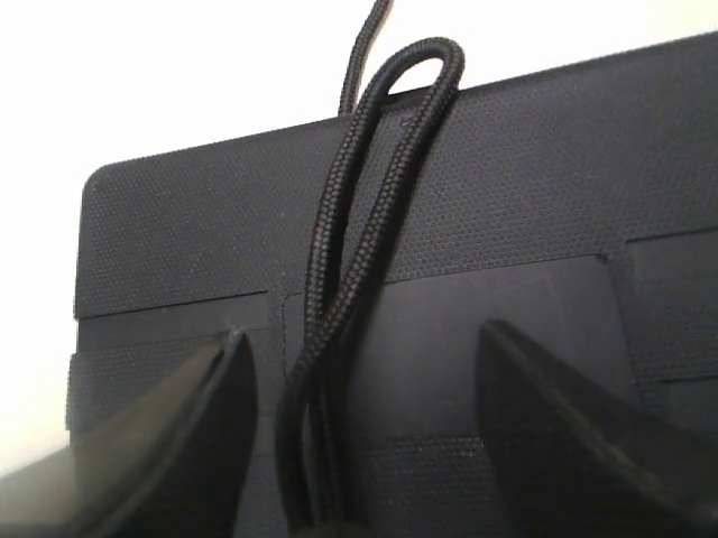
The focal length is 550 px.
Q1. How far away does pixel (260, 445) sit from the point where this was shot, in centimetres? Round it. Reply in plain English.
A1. Pixel (260, 445) sits about 17 cm away.

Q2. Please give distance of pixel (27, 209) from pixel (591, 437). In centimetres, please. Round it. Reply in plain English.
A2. Best guess: 32 cm.

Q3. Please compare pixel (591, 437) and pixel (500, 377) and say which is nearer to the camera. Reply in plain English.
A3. Pixel (591, 437) is closest.

